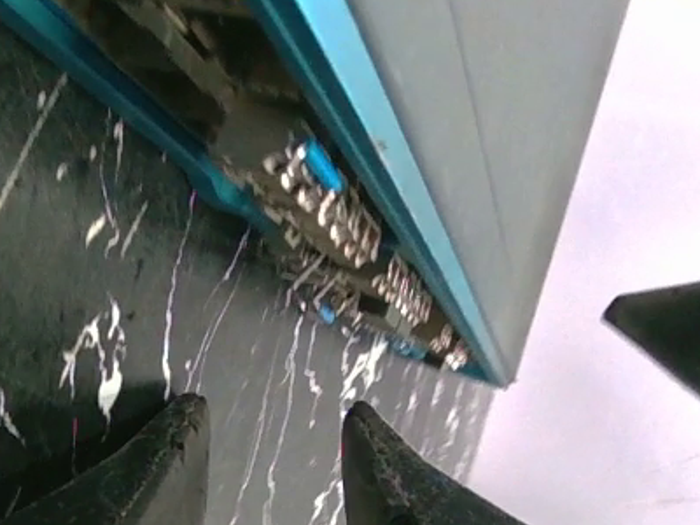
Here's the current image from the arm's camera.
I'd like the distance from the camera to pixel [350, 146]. Looking through the camera, pixel [350, 146] is about 3.1 in away.
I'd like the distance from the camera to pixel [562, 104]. Looking through the camera, pixel [562, 104] is about 8.8 in away.
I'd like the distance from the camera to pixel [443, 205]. Looking through the camera, pixel [443, 205] is about 4.4 in away.
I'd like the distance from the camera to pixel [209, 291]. Looking through the camera, pixel [209, 291] is about 5.7 in away.
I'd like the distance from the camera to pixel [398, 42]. Looking through the camera, pixel [398, 42] is about 2.9 in away.
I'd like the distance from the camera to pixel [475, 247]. Looking through the camera, pixel [475, 247] is about 5.8 in away.
